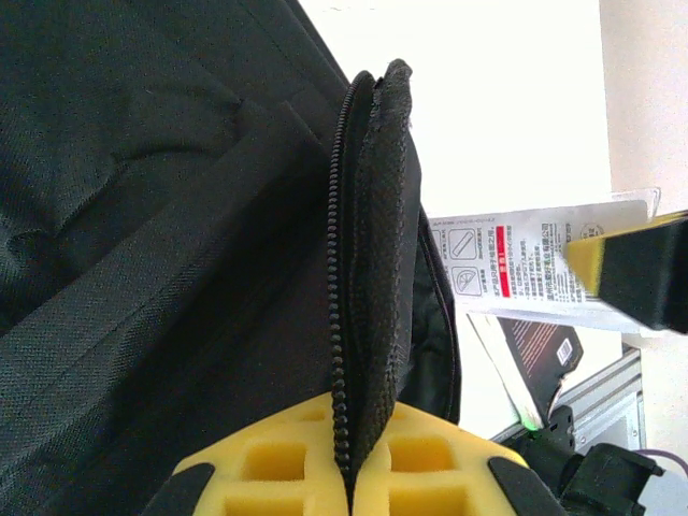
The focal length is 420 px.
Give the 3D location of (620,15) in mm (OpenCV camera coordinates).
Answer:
(413, -361, 625)

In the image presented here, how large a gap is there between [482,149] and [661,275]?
0.963 feet

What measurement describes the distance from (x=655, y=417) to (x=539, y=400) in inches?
13.46

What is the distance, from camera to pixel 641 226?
0.23 meters

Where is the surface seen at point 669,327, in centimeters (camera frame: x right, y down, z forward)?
(17.2, 3.7, 22.1)

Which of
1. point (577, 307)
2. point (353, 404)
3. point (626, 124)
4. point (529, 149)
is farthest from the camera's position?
point (626, 124)

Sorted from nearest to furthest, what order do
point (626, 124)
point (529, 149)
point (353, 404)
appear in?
1. point (353, 404)
2. point (529, 149)
3. point (626, 124)

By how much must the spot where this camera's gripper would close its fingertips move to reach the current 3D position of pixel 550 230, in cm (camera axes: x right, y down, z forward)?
(12.8, -5.2, 17.1)

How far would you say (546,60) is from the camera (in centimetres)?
53.6

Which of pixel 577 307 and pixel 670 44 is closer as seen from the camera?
pixel 577 307

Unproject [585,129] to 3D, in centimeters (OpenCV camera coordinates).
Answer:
(33.7, -17.9, 58.7)

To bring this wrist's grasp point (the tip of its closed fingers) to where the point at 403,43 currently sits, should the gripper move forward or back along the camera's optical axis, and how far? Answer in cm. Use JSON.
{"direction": "forward", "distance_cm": 32.1}

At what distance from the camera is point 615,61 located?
2.104 feet

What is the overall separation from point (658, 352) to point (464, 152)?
50.4 centimetres

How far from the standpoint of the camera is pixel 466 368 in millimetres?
475

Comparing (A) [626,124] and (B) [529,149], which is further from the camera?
(A) [626,124]

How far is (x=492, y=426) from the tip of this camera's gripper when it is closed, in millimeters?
477

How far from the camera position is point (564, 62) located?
0.56 m

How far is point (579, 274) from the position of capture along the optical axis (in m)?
0.25

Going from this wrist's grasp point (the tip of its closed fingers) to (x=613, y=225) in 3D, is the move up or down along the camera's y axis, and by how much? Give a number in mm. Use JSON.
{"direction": "up", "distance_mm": 53}

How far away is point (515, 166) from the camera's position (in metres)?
0.51

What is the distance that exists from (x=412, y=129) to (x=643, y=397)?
63.1cm

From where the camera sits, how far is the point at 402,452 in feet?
0.23

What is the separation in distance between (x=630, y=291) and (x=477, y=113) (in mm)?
304

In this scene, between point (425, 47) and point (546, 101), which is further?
point (546, 101)

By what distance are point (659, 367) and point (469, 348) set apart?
424mm

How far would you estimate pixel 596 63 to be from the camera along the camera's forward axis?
0.60 m
